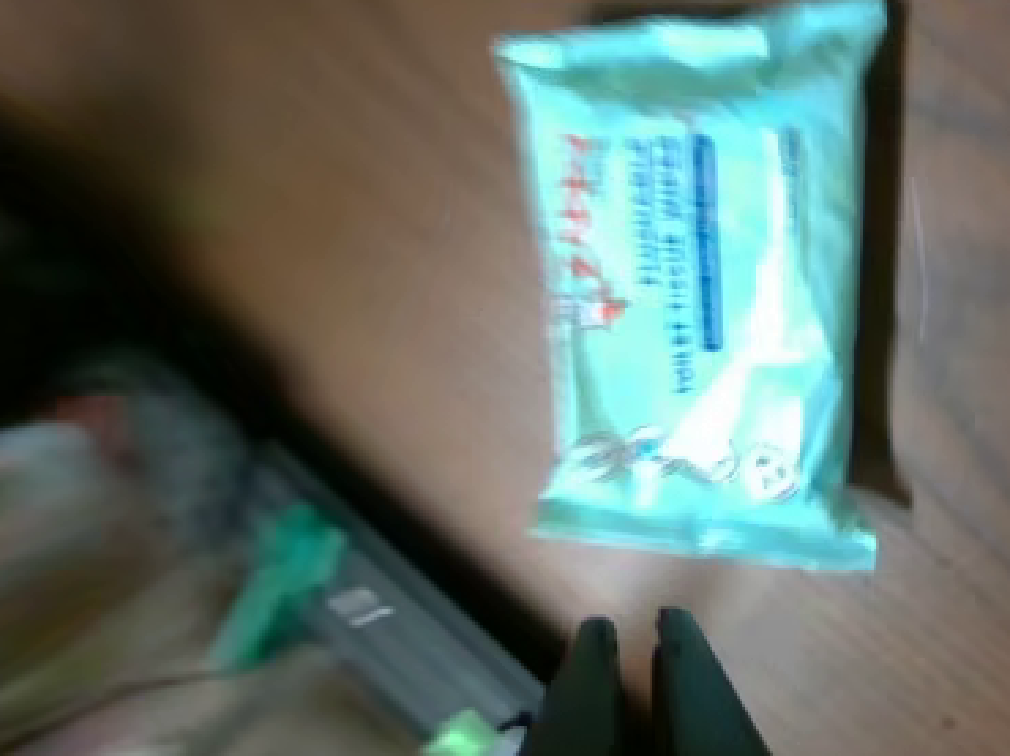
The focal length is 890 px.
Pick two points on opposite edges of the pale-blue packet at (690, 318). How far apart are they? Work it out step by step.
Physical size ≈ 12.5 cm
Opposite edges: (690, 20), (690, 555)
Size in pixels = 555 − 20 = 535 px
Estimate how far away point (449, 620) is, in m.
0.287
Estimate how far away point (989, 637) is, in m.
0.219
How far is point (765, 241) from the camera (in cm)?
18.5
